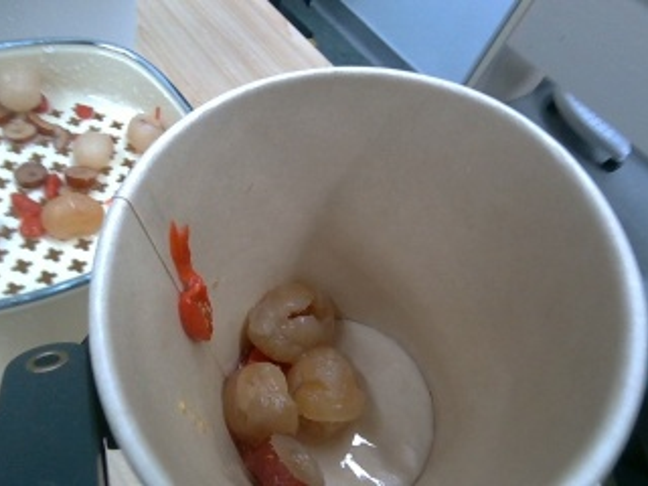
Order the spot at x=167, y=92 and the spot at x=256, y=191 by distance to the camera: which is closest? spot at x=256, y=191
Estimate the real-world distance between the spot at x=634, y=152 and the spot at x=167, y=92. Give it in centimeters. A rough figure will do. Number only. 210
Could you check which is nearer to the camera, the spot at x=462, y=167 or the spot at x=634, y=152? spot at x=462, y=167
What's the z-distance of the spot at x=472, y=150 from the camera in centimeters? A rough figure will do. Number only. 9
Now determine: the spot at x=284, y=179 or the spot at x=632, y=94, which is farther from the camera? spot at x=632, y=94
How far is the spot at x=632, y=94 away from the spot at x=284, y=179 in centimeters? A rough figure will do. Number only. 139
